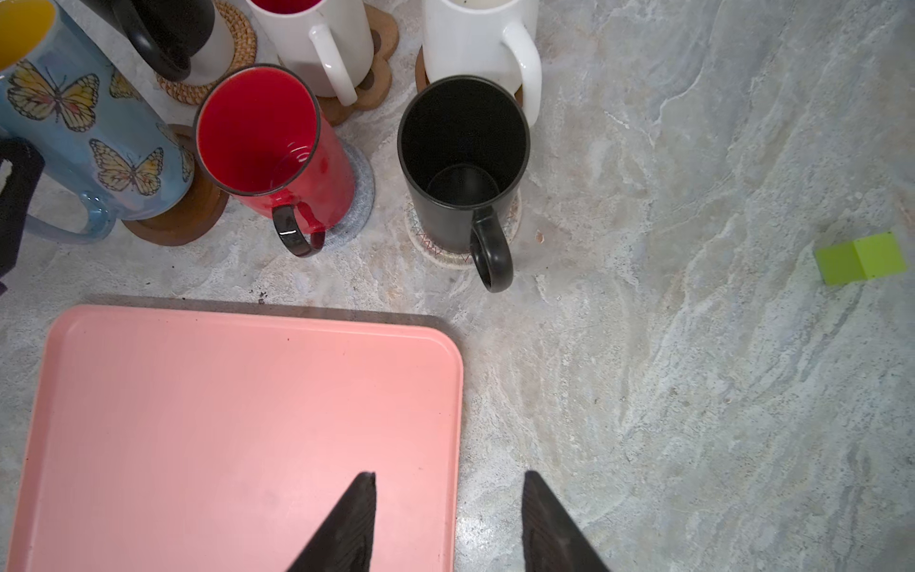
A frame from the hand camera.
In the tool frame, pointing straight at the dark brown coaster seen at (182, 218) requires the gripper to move up.
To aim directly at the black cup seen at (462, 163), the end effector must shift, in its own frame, up.
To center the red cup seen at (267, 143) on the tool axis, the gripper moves 0.145 m left and 0.081 m up.
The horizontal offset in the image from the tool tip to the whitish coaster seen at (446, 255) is 0.007 m right.
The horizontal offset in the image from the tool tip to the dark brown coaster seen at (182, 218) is 0.241 m left.
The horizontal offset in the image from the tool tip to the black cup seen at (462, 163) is 0.022 m right.
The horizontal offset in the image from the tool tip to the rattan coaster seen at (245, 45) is 0.193 m left.
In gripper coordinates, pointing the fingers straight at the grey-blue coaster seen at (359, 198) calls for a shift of 0.073 m left and 0.038 m up.
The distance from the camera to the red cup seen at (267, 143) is 0.274 m.
